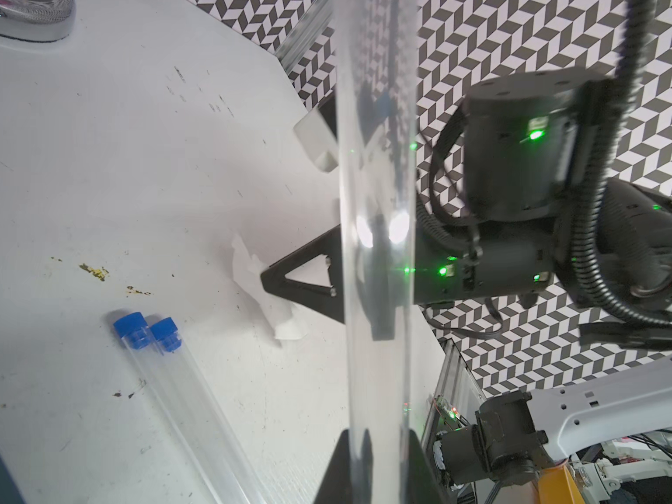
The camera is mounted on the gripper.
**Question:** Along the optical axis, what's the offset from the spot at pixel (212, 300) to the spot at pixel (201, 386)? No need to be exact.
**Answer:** -41 millimeters

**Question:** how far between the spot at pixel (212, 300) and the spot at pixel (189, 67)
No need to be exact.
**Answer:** 308 millimeters

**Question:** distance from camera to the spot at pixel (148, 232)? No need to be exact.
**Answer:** 249 millimeters

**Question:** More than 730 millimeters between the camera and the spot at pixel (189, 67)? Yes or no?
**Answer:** no

